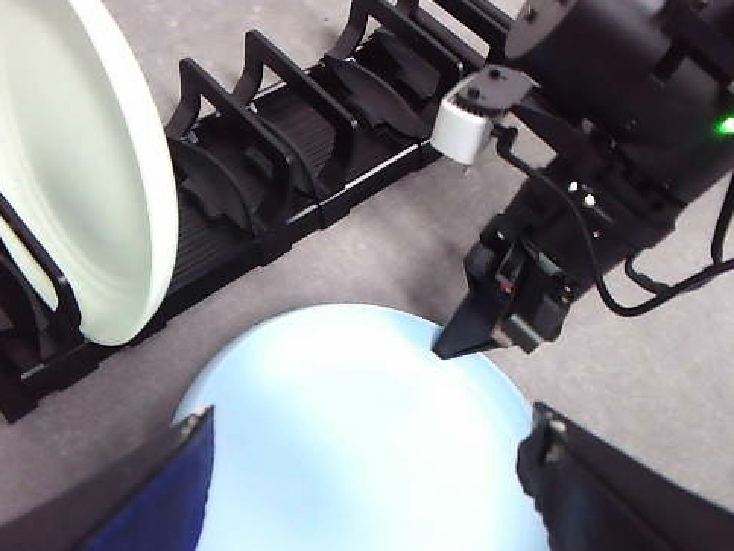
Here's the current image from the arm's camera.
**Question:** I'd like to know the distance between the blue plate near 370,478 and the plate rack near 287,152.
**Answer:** About 7.4 inches

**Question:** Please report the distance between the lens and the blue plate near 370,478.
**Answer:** About 14.4 inches

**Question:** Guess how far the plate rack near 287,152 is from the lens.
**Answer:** About 15.6 inches

